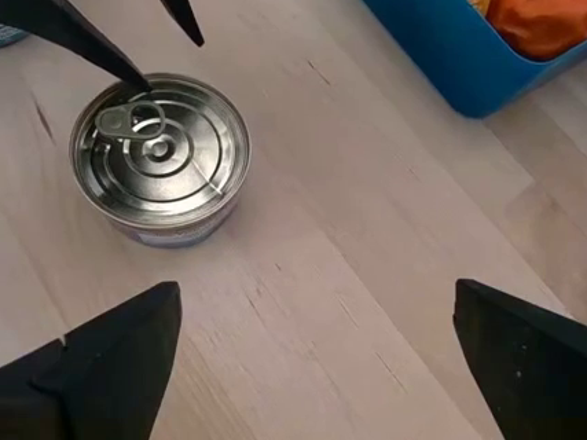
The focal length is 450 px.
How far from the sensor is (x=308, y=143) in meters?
0.280

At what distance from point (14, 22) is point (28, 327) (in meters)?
0.141

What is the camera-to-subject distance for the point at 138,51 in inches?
11.26

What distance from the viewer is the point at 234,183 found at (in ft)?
0.700

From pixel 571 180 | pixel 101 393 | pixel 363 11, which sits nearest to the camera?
pixel 101 393

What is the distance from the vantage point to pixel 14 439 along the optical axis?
0.160ft

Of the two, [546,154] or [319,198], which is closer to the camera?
[319,198]

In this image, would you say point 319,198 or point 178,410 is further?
point 319,198

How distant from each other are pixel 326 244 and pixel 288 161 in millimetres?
57

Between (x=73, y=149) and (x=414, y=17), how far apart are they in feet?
0.743

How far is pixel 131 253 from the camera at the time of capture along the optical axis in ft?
0.778

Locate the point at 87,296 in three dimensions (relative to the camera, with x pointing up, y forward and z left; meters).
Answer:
(-0.040, 0.226, 0.107)

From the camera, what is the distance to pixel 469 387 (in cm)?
23.9

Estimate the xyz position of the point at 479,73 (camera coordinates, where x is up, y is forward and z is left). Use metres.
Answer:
(0.089, 0.275, -0.113)

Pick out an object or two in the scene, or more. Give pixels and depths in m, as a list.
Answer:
- can (161,151): 0.212 m

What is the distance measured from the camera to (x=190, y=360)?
0.728 feet

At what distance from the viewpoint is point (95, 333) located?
75 millimetres
